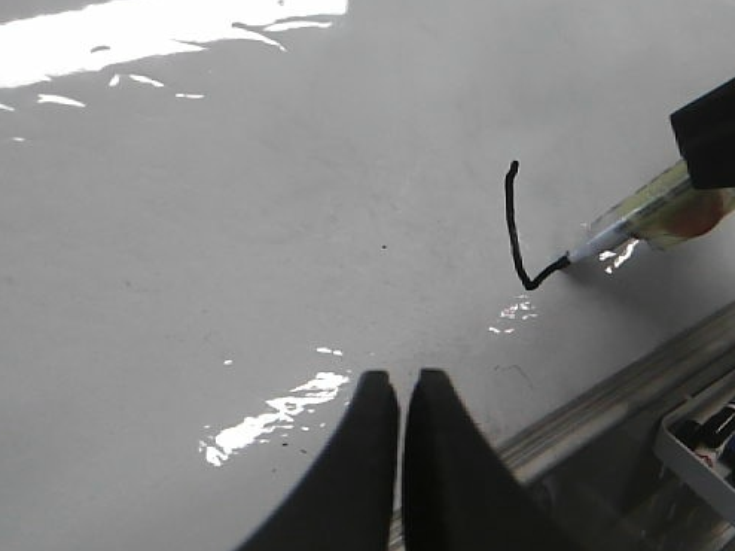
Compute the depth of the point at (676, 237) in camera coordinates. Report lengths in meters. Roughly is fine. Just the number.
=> 0.32
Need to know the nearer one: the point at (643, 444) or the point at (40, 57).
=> point at (40, 57)
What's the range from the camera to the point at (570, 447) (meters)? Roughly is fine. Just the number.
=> 0.31
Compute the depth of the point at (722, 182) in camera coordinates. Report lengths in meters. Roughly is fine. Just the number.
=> 0.28
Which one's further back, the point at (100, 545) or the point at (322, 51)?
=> point at (322, 51)
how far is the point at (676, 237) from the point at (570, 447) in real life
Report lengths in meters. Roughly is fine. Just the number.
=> 0.10
